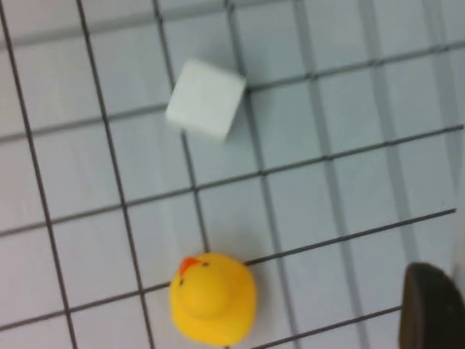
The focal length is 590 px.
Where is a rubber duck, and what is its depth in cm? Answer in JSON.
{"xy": [211, 287], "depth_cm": 32.7}
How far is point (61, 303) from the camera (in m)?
0.34
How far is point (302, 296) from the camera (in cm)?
37.0
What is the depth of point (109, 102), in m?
0.35
